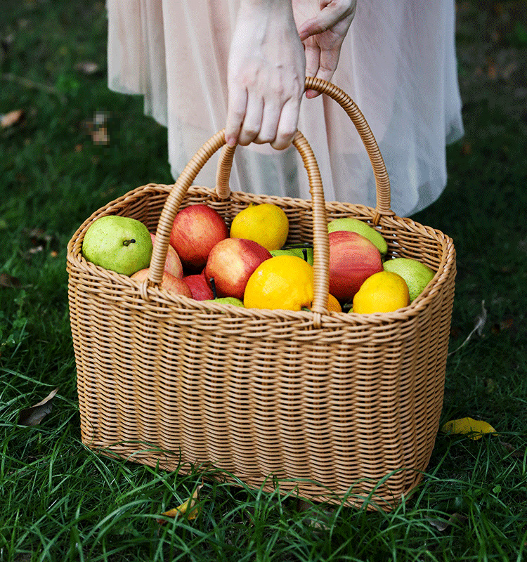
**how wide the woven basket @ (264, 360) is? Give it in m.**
0.402 m

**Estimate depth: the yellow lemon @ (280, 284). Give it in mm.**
921 mm

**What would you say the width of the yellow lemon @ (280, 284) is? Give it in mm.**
70 mm

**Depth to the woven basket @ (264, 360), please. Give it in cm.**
89.8 cm

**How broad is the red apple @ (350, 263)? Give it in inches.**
2.9 in

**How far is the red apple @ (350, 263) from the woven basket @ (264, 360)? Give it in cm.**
16.6 cm

